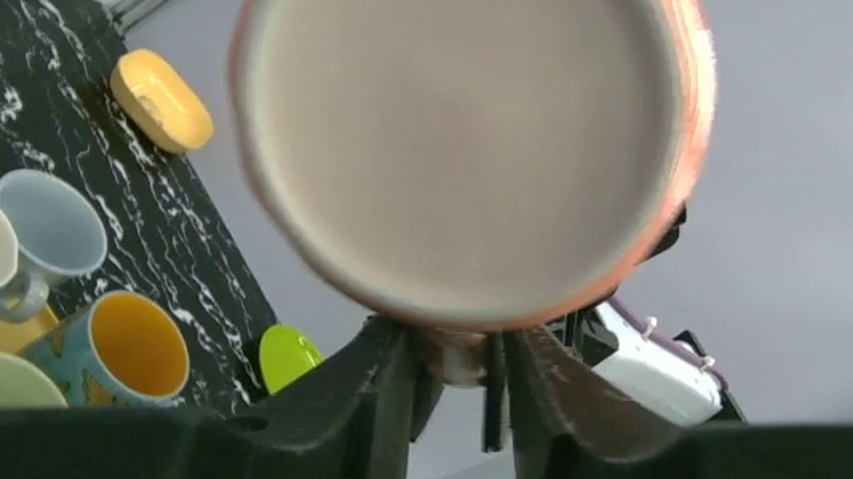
distance from fingertips to the mug at (119, 352): 0.421 meters
